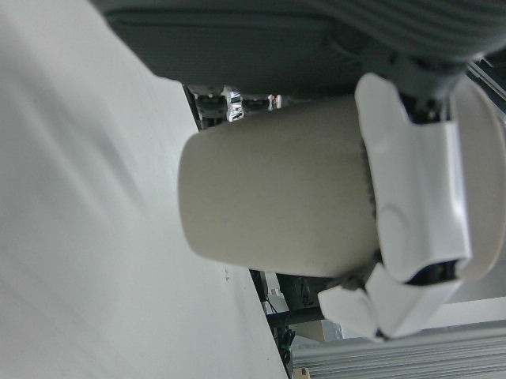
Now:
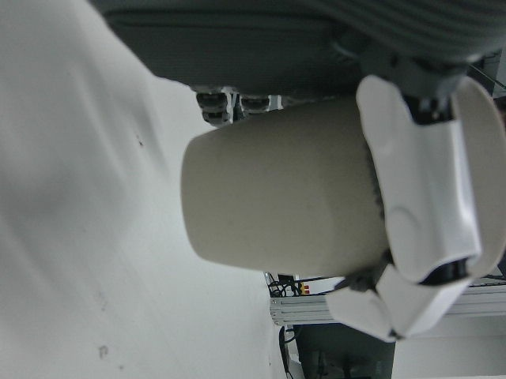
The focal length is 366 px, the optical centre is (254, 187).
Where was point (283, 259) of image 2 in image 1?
moved
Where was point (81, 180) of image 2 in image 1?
out of view
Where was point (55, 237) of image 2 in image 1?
out of view
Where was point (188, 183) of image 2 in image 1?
moved
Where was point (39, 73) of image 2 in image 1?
out of view
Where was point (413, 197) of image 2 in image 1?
moved
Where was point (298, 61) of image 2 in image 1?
on the gripper
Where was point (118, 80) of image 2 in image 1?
out of view
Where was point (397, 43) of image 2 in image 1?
on the gripper
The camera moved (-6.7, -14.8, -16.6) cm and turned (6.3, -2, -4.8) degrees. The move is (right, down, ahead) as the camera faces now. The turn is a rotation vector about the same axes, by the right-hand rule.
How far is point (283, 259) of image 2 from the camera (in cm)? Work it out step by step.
In image 1: it moved, so can't triangulate
Depth ≈ 11.6 cm
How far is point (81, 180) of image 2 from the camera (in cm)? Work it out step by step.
In image 1: out of view, so can't triangulate
Depth ≈ 19.5 cm
